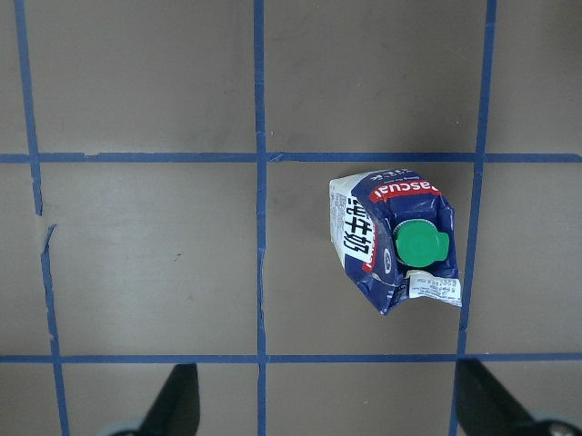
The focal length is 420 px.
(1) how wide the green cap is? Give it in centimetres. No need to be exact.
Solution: 4 cm
